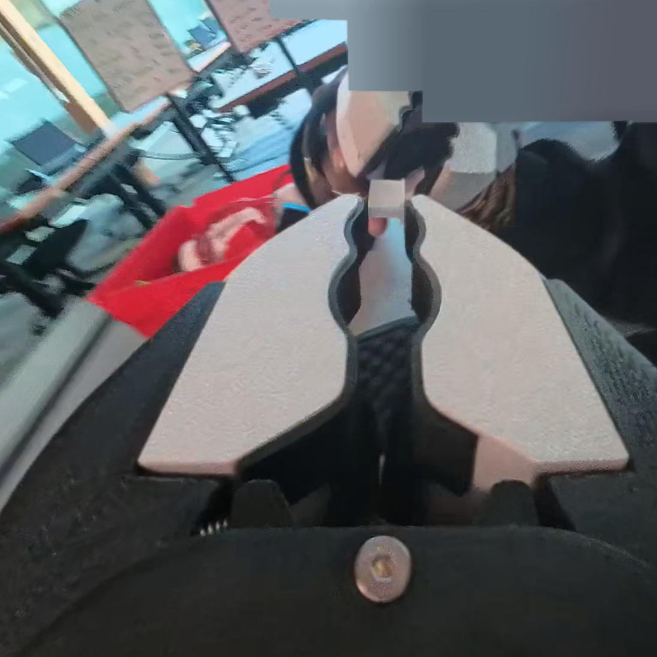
From the lens, the surface at x=507, y=182 is about 31.9 cm away.
From where the picture was taken, the surface at x=219, y=402 is about 7.7 cm away.
Along the camera's viewing axis, the surface at x=483, y=440 is 6.8 cm out.
Looking at the surface at x=498, y=644 and the surface at x=215, y=179, the camera sits closer to the surface at x=498, y=644.
In camera coordinates, the surface at x=453, y=384 has a depth of 7.5 cm.
Measured point to point, the surface at x=453, y=384 and the surface at x=215, y=179 are 418.2 cm apart.
